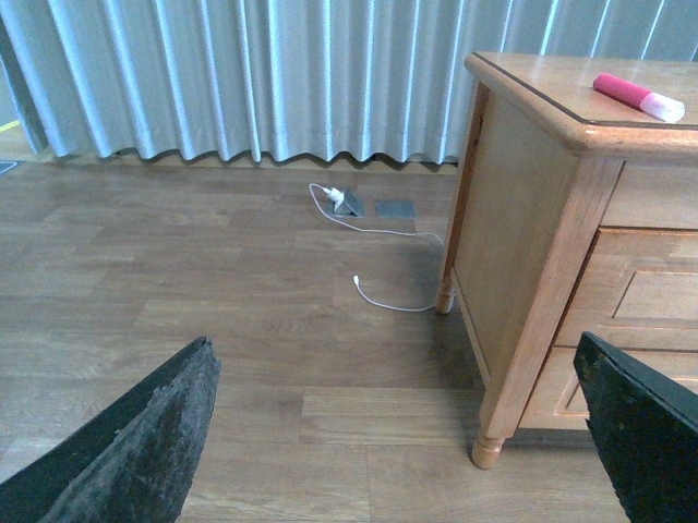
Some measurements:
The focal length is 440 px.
Q1. Depth difference? point [214, 53] vs. point [651, 226]. I need it in meters.
A1. 1.04 m

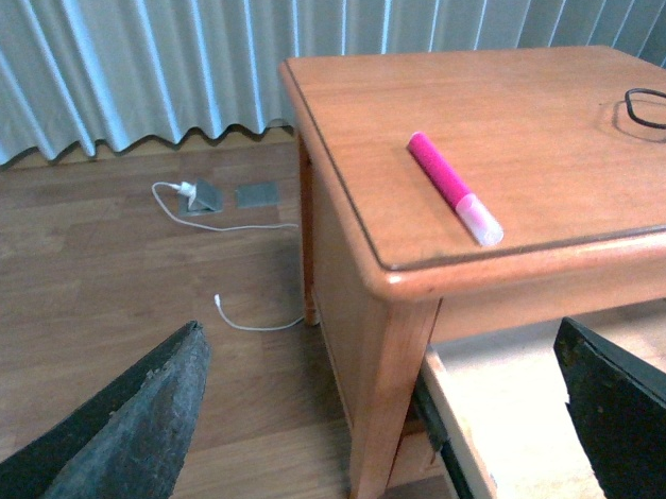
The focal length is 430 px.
Q2. Depth difference? point [580, 310] vs. point [660, 229]. I need it in meters.
A2. 0.05 m

